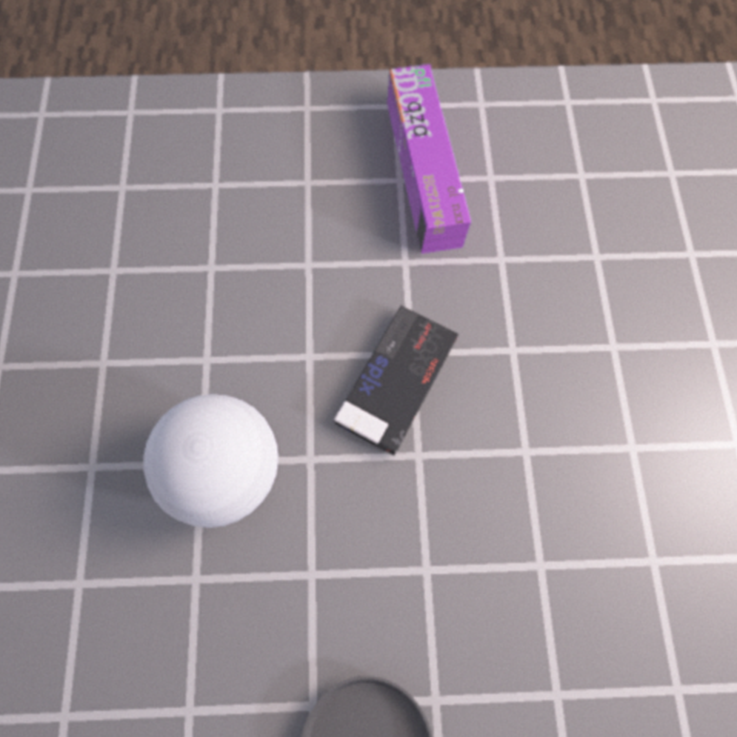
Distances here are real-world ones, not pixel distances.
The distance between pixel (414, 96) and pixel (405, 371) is 15 centimetres.
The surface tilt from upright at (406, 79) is 90 deg.
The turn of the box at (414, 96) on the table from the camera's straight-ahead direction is 14 deg.
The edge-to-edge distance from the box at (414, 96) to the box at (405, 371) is 4 centimetres.
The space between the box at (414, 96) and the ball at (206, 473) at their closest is 12 centimetres.
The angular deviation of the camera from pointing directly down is 18 deg.
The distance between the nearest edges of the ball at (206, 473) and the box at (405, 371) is 3 centimetres.
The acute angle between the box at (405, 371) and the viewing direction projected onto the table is 25 deg.
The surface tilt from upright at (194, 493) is 52 deg.
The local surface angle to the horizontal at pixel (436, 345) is 0 deg.
